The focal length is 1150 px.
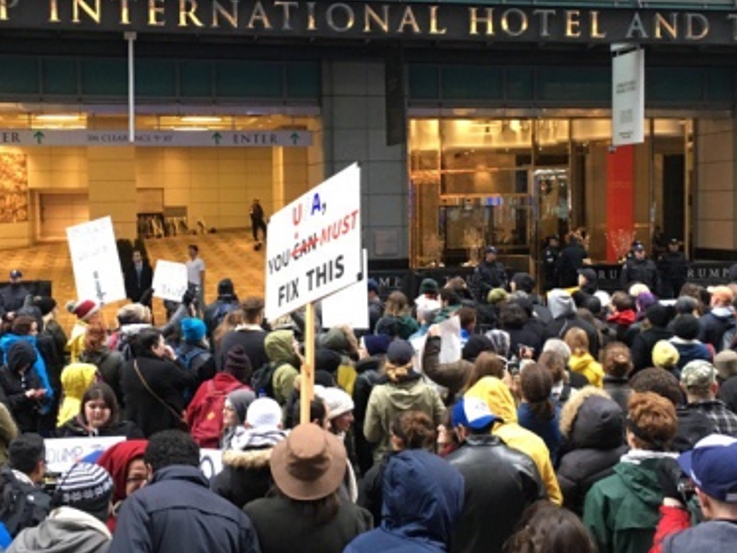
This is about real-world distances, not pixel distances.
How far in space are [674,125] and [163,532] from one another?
2522cm

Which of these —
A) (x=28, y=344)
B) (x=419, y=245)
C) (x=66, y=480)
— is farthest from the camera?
(x=419, y=245)

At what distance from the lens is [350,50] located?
23767mm

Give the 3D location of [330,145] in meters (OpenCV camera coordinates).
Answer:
(-0.79, -2.75, 23.98)

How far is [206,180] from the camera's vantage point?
39.8 meters

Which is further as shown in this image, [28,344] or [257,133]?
[257,133]

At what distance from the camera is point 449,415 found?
20.9ft

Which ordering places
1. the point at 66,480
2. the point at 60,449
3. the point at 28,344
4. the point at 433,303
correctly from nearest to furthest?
1. the point at 66,480
2. the point at 60,449
3. the point at 28,344
4. the point at 433,303

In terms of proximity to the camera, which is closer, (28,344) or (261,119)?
(28,344)

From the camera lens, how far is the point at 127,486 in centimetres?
603

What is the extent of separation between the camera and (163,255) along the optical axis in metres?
32.6

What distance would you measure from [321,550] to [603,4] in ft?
72.2

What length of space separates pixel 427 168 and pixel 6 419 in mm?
19735

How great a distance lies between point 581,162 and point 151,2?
12.2m

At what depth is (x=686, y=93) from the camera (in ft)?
86.9

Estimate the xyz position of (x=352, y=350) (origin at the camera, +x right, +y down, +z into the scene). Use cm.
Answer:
(-15, 69, 1070)

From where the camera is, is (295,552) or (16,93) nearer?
(295,552)

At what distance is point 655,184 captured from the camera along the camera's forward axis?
28.5 m

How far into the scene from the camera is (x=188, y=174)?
131 ft

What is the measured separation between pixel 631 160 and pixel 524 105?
14.1 feet

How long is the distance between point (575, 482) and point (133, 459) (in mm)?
2457

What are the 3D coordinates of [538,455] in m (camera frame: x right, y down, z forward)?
(0.94, 0.99, 6.35)

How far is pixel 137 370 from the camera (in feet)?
31.5
